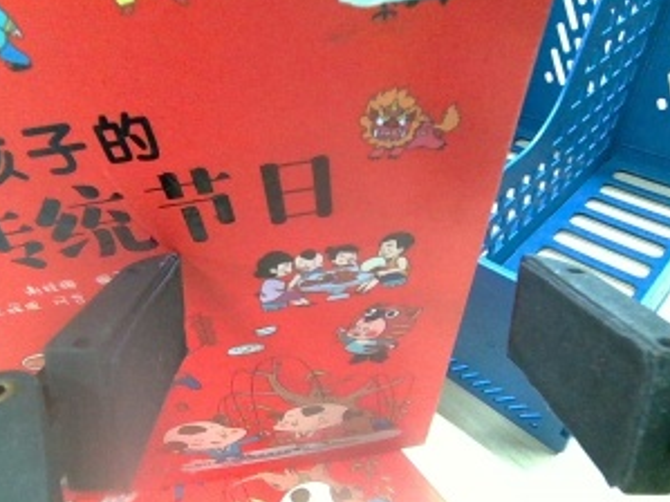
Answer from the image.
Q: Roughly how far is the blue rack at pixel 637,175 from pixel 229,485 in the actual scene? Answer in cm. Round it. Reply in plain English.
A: Measured point to point, the blue rack at pixel 637,175 and pixel 229,485 are 37 centimeters apart.
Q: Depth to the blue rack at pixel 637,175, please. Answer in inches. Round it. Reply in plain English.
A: From the lens, the blue rack at pixel 637,175 is about 15 inches away.
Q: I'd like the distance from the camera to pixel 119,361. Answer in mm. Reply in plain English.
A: The camera is separated from pixel 119,361 by 63 millimeters.
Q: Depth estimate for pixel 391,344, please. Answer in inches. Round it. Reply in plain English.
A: Along the camera's viewing axis, pixel 391,344 is 6 inches out.
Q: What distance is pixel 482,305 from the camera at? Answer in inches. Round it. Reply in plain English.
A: The distance between the lens and pixel 482,305 is 8 inches.
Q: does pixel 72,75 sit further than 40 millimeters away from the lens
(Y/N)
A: Y
